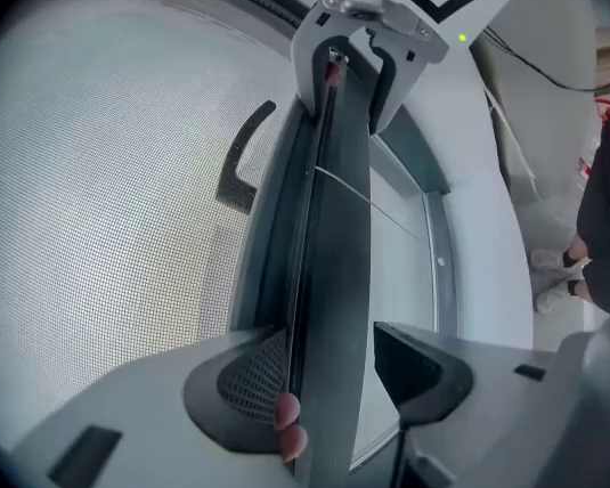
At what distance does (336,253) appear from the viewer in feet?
0.404

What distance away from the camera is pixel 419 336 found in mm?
56

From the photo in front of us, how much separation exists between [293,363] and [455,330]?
2.291 feet

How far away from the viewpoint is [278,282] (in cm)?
10.2

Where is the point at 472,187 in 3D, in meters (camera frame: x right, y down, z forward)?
(0.758, -0.268, 0.551)

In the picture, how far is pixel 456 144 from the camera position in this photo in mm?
423

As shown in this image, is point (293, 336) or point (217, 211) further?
point (217, 211)

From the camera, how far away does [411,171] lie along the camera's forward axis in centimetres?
59.1

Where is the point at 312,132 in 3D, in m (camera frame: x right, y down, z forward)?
(0.005, -0.096, 0.133)

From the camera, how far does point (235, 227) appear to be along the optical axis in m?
0.182

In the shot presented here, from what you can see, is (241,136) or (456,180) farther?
(456,180)

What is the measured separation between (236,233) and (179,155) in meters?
0.108

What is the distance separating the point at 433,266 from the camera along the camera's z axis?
570 mm

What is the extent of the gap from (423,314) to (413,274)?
0.153 metres

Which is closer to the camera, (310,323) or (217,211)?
(310,323)

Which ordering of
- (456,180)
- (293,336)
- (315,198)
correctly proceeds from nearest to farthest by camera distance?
(293,336), (315,198), (456,180)

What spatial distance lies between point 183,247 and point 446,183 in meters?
0.911

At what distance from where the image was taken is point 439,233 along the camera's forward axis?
0.591 m

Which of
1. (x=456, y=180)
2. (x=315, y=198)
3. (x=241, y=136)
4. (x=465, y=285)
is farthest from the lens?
(x=456, y=180)

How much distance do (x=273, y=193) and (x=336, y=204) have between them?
0.050 m

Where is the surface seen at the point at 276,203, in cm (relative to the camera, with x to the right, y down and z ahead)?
(-1.9, -2.6, 11.0)

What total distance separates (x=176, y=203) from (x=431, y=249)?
0.787 meters

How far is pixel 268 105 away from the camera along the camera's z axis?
0.531ft
